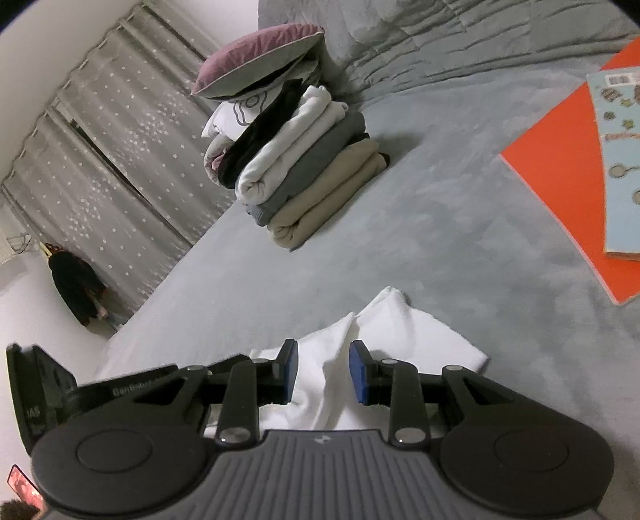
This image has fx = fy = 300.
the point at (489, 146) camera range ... 218 millimeters
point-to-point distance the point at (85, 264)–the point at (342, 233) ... 3014 millimeters
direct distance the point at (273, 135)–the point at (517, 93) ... 298 millimeters
